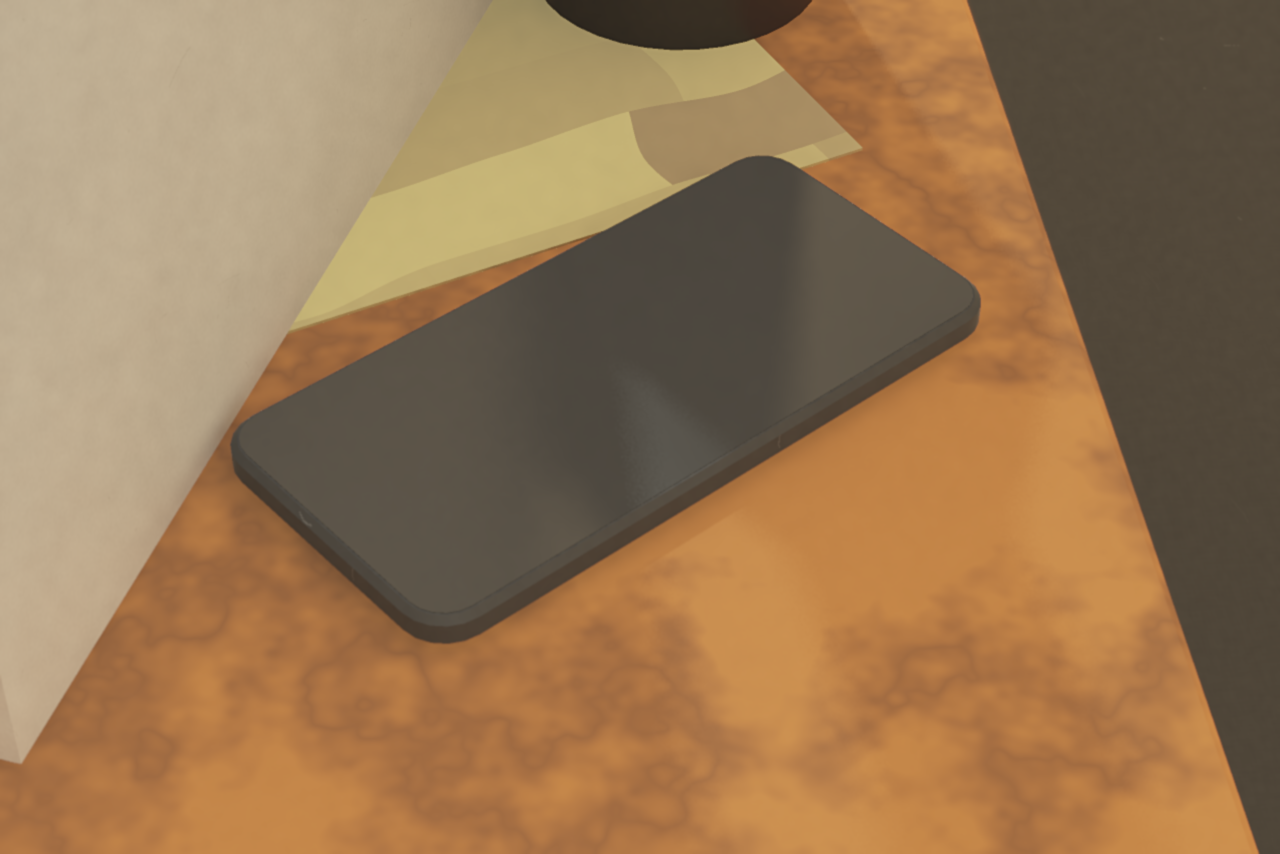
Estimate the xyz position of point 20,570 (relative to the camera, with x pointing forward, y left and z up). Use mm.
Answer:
(462, 111, -26)

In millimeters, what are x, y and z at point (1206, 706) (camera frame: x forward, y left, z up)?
(495, -109, -54)

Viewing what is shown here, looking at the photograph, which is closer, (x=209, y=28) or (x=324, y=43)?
(x=209, y=28)

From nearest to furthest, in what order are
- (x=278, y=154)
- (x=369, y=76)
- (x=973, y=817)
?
1. (x=973, y=817)
2. (x=278, y=154)
3. (x=369, y=76)

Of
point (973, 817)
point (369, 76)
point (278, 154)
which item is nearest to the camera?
point (973, 817)

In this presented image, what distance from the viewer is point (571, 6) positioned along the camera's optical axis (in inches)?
25.97

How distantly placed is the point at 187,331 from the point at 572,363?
0.278ft

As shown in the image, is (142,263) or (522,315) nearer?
(142,263)

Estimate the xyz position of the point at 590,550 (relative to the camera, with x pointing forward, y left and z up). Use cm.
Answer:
(51.3, 1.0, -2.5)

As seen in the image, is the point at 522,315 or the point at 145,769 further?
the point at 522,315

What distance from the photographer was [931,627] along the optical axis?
0.508 meters

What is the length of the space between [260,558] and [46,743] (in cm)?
6.0

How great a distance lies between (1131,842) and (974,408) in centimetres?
11.9

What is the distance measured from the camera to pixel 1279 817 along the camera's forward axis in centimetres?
156.0

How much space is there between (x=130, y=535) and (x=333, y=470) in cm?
4.4

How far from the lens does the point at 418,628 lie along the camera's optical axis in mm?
499

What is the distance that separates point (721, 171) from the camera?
0.603 m

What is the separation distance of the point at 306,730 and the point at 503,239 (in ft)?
0.500

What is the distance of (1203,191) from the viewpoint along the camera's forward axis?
2024 millimetres

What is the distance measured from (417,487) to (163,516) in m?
0.052

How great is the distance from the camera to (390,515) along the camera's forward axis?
1.696 ft

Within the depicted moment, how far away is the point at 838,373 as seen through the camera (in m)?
0.550

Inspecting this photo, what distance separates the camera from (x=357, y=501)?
0.520 meters
